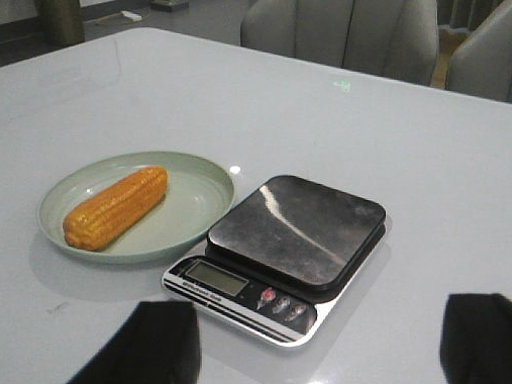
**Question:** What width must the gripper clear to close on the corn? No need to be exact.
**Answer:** About 4 cm

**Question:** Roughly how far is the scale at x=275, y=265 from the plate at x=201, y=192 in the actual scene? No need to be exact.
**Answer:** About 19 cm

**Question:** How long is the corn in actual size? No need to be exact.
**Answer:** About 13 cm

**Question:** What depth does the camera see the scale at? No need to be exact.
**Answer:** About 43 cm

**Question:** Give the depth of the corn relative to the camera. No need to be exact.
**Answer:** About 47 cm

